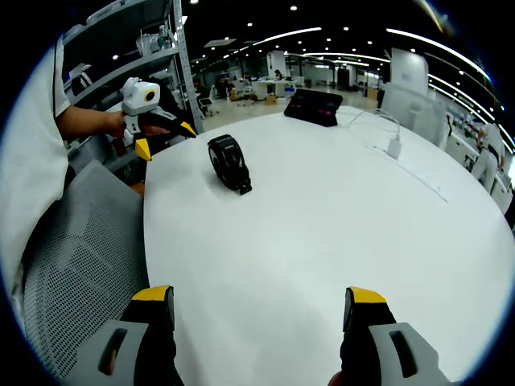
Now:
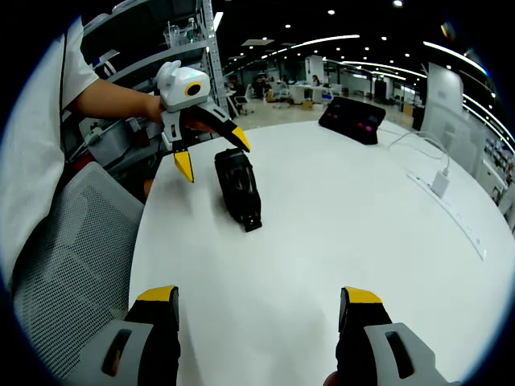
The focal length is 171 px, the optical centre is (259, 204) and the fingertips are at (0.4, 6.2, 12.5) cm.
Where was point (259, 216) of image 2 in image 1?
[249, 181]
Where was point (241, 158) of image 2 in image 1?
[231, 140]
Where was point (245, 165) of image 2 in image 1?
[235, 144]
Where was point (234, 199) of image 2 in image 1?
[229, 171]
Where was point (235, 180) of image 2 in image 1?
[230, 155]
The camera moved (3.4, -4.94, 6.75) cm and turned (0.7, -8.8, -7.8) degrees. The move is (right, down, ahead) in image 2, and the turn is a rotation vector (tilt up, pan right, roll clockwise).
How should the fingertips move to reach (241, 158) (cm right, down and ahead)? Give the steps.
Same point in image 1: (231, 140)
Lens distortion: small
With the camera's turn undone = (231, 140) rotated by (-0.7, 8.8, 7.8) degrees = (266, 142)
Shift in x = 266 − 241 = 25 px
Pixels from centre = 266 − 259 = 7 px
Depth = (focal length × move right − pixels from centre × move ahead) ÷ shift = (171 × 3.4 − 7 × 6.75) ÷ 25 = (581.4 − 47.25) ÷ 25 = 534.15 ÷ 25 = 21.4 cm
Right of the camera ≈ -2.4 cm
Down from the camera ≈ -6.0 cm
From the fingertips = (right, down, depth) − fingertips = (-2.4, -6.0, 21.4) − (0.4, 6.2, 12.5) = (-2.8, -12.2, 8.9) cm
Between the fingers? no
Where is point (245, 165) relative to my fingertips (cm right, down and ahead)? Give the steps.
Same point in image 1: (235, 144)
Lens distortion: small
With the camera's turn undone = (235, 144) rotated by (-0.7, 8.8, 7.8) degrees = (269, 146)
Shift in x = 269 − 245 = 24 px
Pixels from centre = 269 − 259 = 10 px
Depth = (focal length × move right − pixels from centre × move ahead) ÷ shift = (171 × 3.4 − 10 × 6.75) ÷ 24 = (581.4 − 67.5) ÷ 24 = 513.9 ÷ 24 = 21.4 cm
Right of the camera = (x − centre x) × depth ÷ focal length = (245 − 259) × 21.4 ÷ 171 = -1.8 cm
Down from the camera = (y − centre y) × depth ÷ focal length = (165 − 204) × 21.4 ÷ 171 = -4.9 cm
From the fingertips = (right, down, depth) − fingertips = (-1.8, -4.9, 21.4) − (0.4, 6.2, 12.5) = (-2.2, -11.1, 8.9) cm
Between the fingers? no
